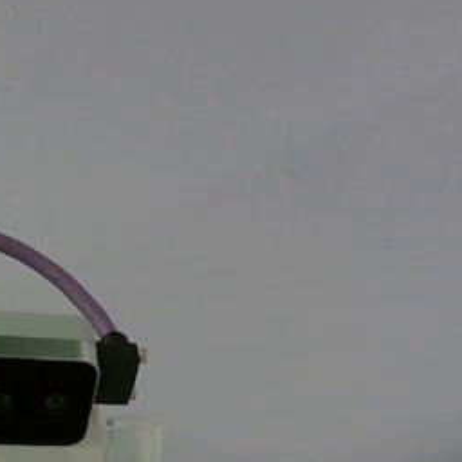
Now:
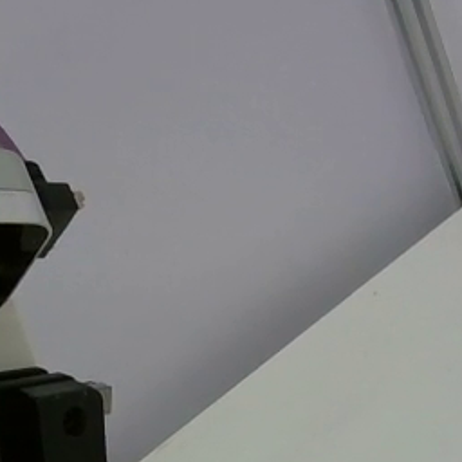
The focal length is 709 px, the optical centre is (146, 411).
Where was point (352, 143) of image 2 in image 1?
out of view
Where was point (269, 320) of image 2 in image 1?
out of view
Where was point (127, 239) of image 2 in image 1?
[323, 360]
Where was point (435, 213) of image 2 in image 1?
out of view
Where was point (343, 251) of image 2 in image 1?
out of view
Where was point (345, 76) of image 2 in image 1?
out of view
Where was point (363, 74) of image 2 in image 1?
out of view
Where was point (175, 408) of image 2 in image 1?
out of view
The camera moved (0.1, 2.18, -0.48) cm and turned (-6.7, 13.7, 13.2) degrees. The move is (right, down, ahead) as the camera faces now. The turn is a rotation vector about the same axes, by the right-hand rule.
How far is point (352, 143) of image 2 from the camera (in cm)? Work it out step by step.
In image 1: out of view, so can't triangulate
Depth by eye ≈ 81.0 cm
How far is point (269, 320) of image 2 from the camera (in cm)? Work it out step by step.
In image 1: out of view, so can't triangulate
Depth by eye ≈ 84.4 cm
